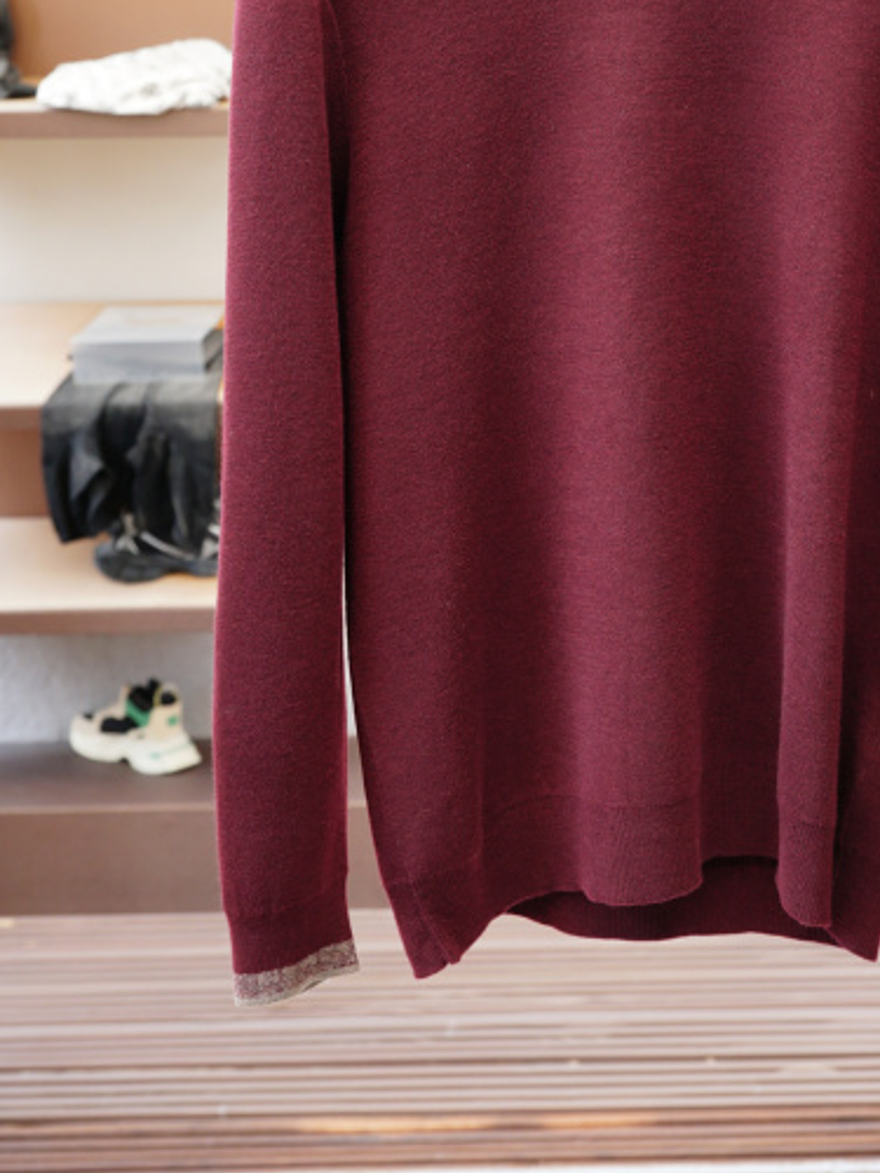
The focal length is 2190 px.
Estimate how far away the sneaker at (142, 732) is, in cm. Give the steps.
Opposite edges: (70, 743), (195, 743)
Physical size across the view ≈ 22.0 cm
Size in the image = 195 − 70 = 125 px
Depth = focal length × physical size / size in the image = 2190 × 22.0 / 125 = 385.4 cm
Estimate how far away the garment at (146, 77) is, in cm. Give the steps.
Opposite edges: (36, 99), (232, 67)
Physical size across the view ≈ 29.3 cm
Size in the image = √((232 − 36)² + (99 − 67)²) = 199 px
Depth = focal length × physical size / size in the image = 2190 × 29.3 / 199 = 322.4 cm
